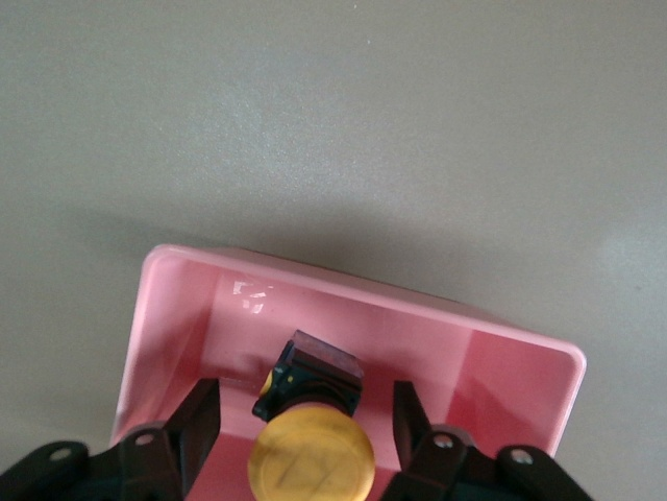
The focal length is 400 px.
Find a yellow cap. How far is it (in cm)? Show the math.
Location: (311, 454)
Endpoints: (251, 454), (372, 454)
Apparent span = 372 - 251 = 121 px
Actual span ≈ 3.6 cm
Distance from the camera = focal length * actual span / apparent span = 400 * 3.6 / 121 = 11.9 cm
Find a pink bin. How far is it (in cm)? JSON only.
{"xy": [219, 313], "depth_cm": 19.3}
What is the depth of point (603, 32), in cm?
18.5
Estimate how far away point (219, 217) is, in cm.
18.8
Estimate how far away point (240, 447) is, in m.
0.20
